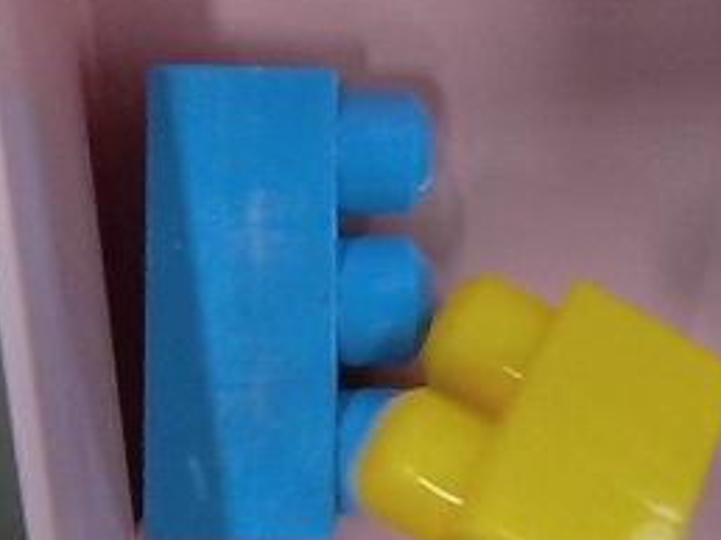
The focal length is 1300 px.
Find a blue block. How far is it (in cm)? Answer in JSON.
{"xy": [269, 300], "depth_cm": 25.6}
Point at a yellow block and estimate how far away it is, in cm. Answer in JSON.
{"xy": [549, 454], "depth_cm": 24.1}
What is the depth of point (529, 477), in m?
0.239
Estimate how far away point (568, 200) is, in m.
0.298
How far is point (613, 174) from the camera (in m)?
0.300
